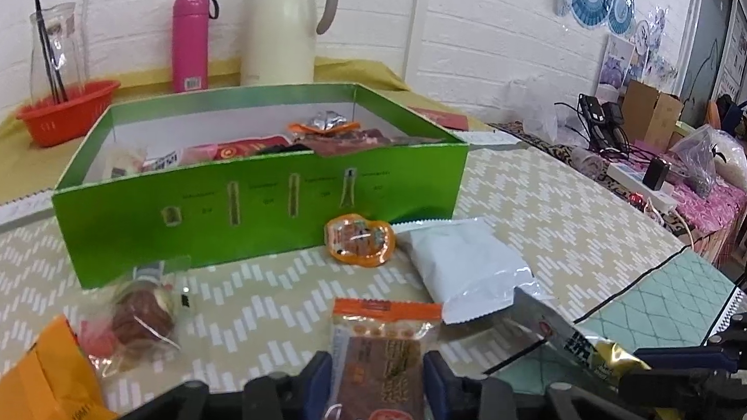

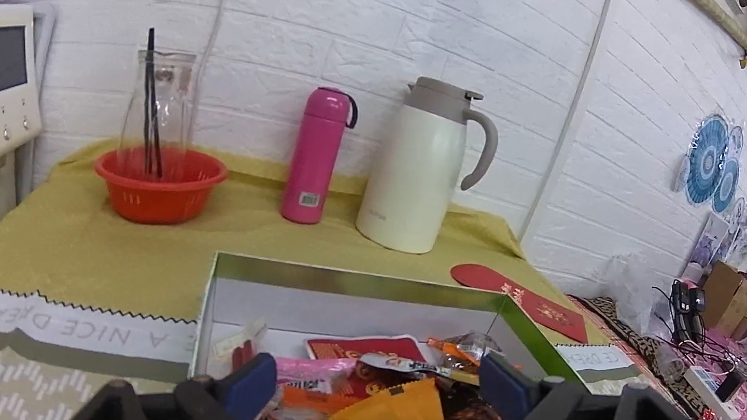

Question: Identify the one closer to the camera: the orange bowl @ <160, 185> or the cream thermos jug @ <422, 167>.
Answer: the orange bowl

